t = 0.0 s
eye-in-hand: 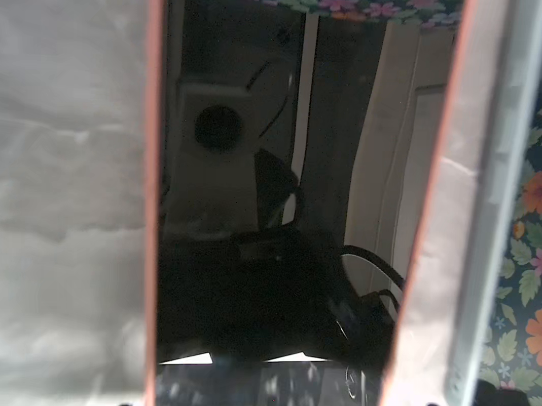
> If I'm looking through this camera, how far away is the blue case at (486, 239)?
10.7 centimetres
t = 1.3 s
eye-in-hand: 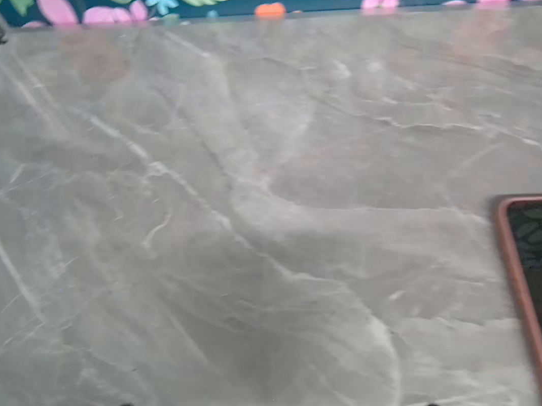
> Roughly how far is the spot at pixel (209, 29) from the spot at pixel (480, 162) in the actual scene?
30.1 centimetres
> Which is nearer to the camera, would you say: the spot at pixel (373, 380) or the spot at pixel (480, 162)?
the spot at pixel (373, 380)
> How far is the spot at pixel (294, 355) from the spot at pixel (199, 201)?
13.4 centimetres
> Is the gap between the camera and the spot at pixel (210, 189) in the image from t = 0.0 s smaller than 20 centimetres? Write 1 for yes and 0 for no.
1
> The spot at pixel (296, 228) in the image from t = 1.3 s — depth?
25.5 centimetres
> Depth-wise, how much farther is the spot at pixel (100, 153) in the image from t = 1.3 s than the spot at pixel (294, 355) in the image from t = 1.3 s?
10.0 centimetres
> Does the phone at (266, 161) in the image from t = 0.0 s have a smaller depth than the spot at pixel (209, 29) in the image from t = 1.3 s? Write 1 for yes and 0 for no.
1
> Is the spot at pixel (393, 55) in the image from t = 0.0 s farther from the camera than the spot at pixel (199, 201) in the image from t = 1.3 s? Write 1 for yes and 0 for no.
0
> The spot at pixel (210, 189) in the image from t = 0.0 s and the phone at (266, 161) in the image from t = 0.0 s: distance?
1.7 centimetres
